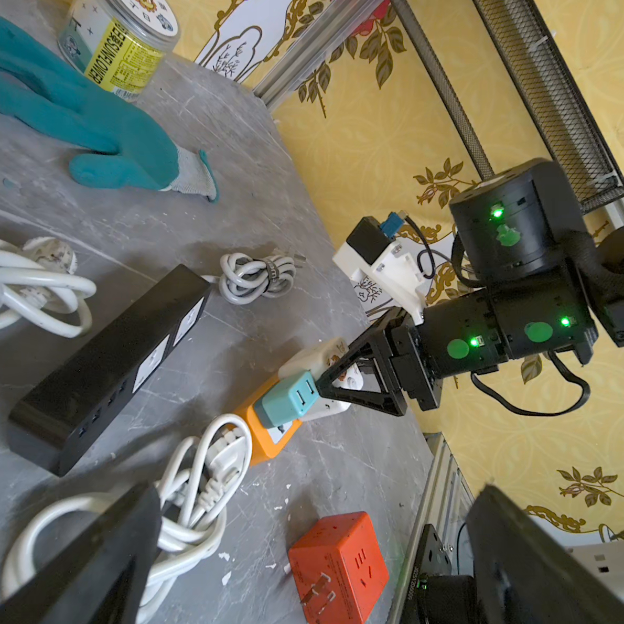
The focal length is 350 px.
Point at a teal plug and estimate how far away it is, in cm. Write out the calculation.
Location: (291, 398)
Opposite edges: (257, 415), (316, 386)
Size in the image = √((316 − 257)² + (415 − 386)²) = 66 px
Physical size ≈ 5.6 cm
Depth = focal length × physical size / size in the image = 350 × 5.6 / 66 = 29.7 cm
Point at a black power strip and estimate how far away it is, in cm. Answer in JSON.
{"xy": [60, 418], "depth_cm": 18.1}
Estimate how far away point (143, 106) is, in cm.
40.5
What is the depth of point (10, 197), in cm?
25.4
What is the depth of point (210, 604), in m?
0.253
